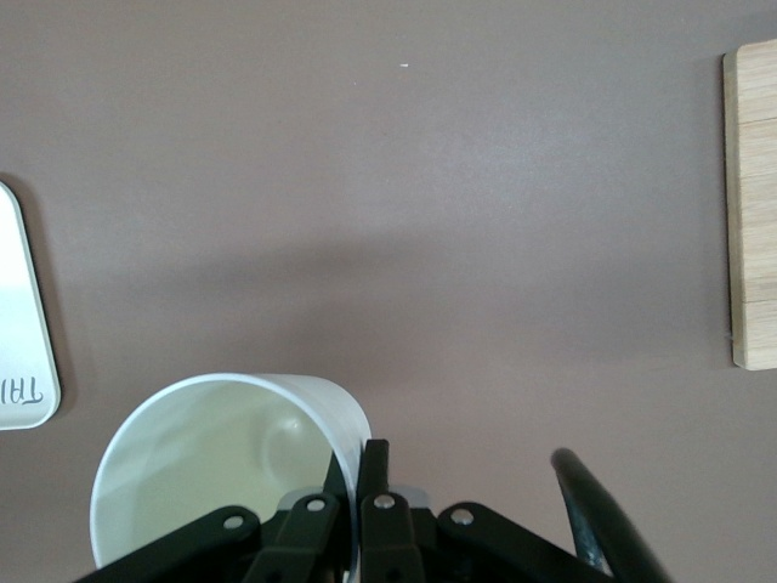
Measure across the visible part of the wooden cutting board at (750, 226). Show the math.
True span ≈ 23.4 cm
Opposite edges: (750, 45), (750, 368)
Span in the image = 368 − 45 = 323 px
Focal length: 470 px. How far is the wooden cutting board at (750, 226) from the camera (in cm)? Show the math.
Depth = focal length × true span ÷ span in the image = 470 × 23.4 ÷ 323 = 34.0 cm
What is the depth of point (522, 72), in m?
0.346
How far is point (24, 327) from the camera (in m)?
0.403
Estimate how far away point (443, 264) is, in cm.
37.4
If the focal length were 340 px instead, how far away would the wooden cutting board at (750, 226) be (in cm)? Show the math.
Depth = focal length × true span ÷ span in the image = 340 × 23.4 ÷ 323 = 24.6 cm
